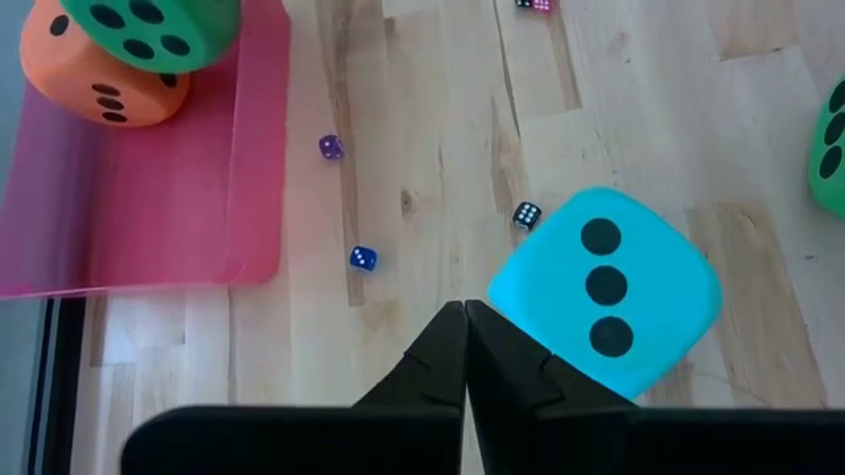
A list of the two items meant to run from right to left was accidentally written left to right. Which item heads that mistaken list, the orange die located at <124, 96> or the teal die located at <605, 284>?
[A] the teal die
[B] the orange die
[B] the orange die
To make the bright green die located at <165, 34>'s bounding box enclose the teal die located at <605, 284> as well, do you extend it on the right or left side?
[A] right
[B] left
[A] right
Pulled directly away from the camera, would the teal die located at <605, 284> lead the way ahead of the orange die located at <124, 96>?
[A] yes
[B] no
[B] no
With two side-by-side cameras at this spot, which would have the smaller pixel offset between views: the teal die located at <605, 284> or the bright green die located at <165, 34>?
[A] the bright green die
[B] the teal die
[A] the bright green die
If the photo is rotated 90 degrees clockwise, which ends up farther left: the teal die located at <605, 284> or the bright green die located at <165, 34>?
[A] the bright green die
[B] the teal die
[B] the teal die
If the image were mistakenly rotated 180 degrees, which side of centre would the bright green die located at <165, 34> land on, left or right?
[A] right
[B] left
[A] right
